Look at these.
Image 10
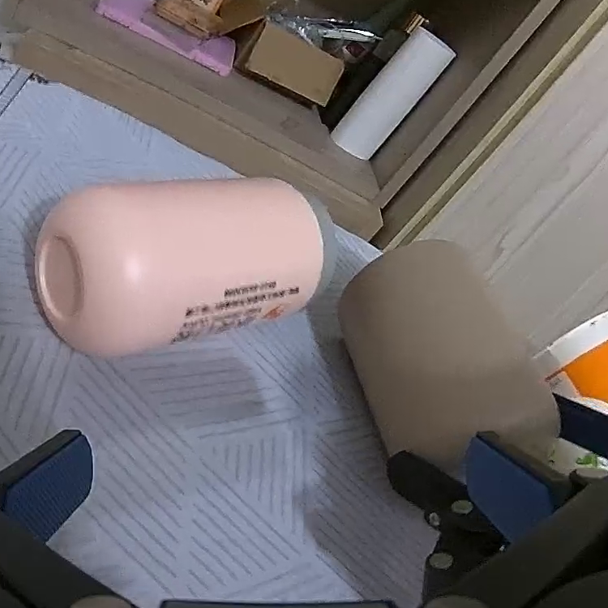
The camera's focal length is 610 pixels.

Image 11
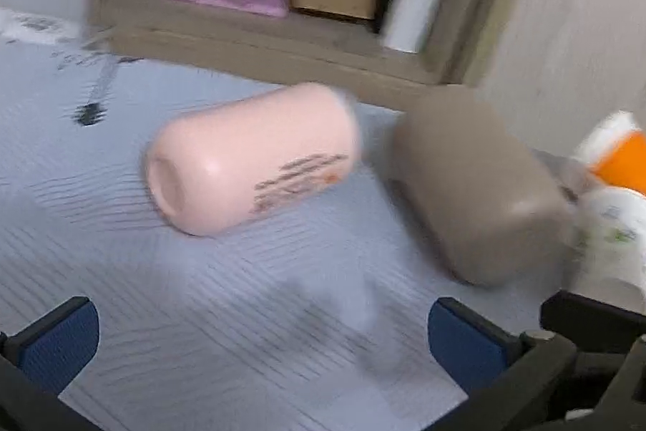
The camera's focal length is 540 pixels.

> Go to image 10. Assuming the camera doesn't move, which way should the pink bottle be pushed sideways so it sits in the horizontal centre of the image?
right
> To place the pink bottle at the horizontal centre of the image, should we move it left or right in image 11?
right
